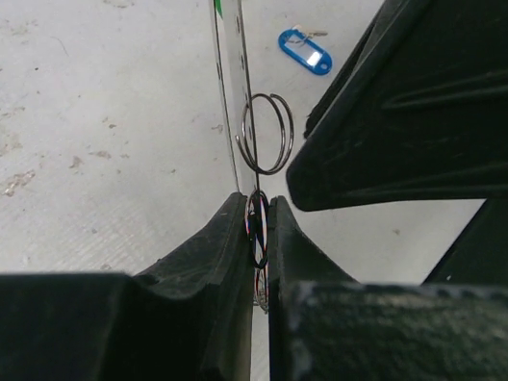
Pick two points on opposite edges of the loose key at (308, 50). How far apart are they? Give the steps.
Real span ≈ 4.2 cm
Edge pixels: (278, 44), (329, 54)
Span in the image = √((329 − 278)² + (54 − 44)²) = 52 px
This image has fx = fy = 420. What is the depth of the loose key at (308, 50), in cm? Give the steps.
Distance = focal length × real span / span in the image = 420 × 4.2 / 52 = 33.9 cm
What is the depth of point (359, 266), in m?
0.288
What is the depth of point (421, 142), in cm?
9.8
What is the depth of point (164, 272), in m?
0.078
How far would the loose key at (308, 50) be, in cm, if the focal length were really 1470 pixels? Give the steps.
Distance = focal length × real span / span in the image = 1470 × 4.2 / 52 = 118.7 cm
